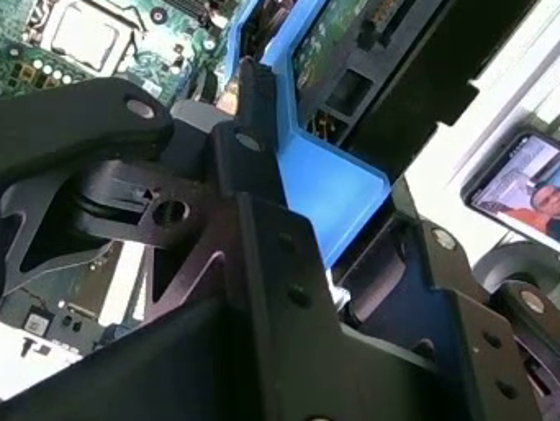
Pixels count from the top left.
Tell me the distance from the viewpoint to the spot at pixel [203, 172]. Answer: It's roughly 11.2 cm from the lens.
Estimate, in the real 3D scene, the distance from the spot at pixel [239, 110] to the spot at pixel [130, 99]. Answer: Looks like 2.7 cm.
As seen in the photo, which lies farther from the camera: the spot at pixel [239, 110] or the spot at pixel [162, 77]? Answer: The spot at pixel [162, 77], it's more distant.
what is distance of the spot at pixel [131, 366] to the camera Answer: The spot at pixel [131, 366] sits about 7.0 cm away.
please estimate depth for the spot at pixel [429, 100] Answer: Roughly 12.6 cm.
